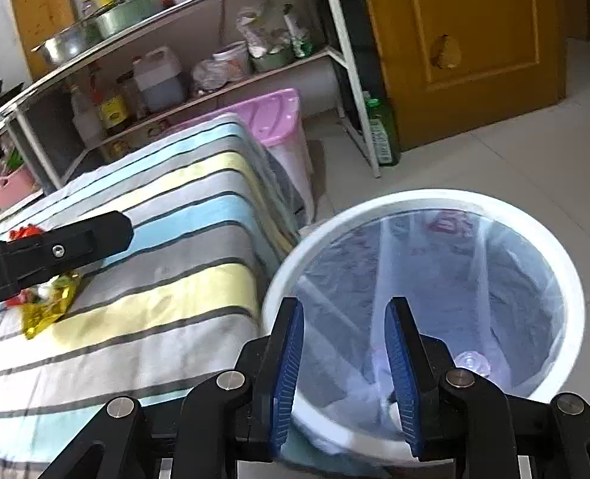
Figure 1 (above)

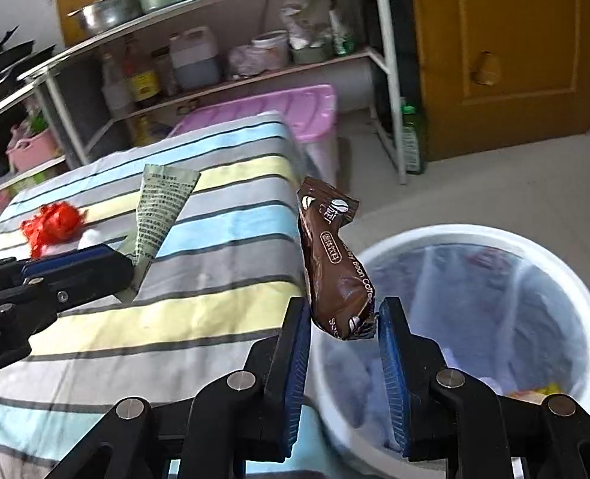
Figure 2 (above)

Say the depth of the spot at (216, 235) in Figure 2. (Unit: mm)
Approximately 347 mm.
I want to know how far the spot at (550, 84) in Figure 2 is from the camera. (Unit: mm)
Approximately 1018 mm.
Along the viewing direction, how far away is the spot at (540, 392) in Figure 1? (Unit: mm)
Approximately 166 mm.
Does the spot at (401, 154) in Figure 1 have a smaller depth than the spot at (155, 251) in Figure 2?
No.
